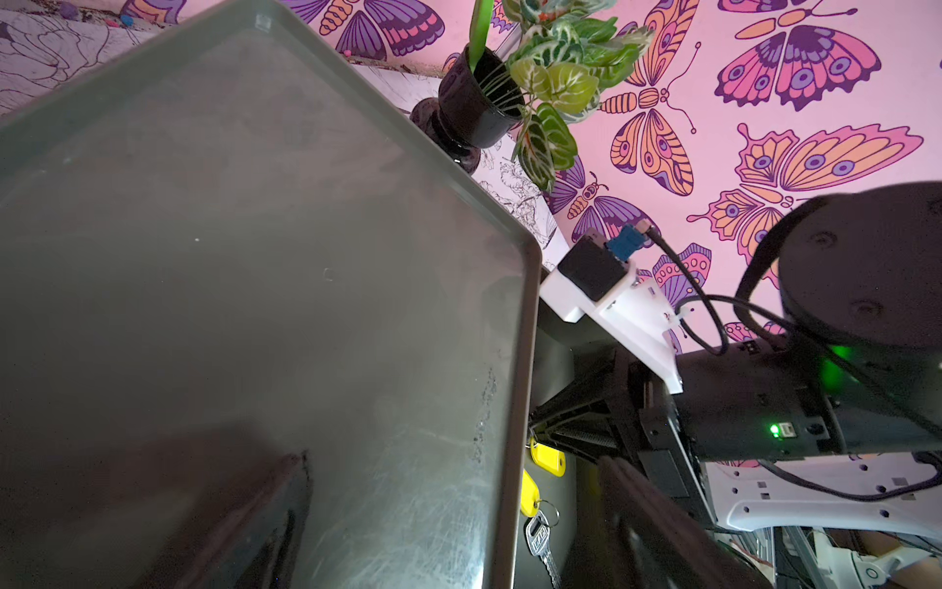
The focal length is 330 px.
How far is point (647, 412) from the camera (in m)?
0.18
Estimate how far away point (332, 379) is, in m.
0.12
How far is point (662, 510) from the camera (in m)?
0.07
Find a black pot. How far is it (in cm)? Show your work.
Pixel: (462, 121)
Endpoints: (443, 78), (504, 134)
Apparent size = √((504 - 443)² + (134 - 78)²) = 83 px
Physical size ≈ 8.6 cm
Depth = focal length × physical size / apparent size = 330 × 8.6 / 83 = 34.2 cm
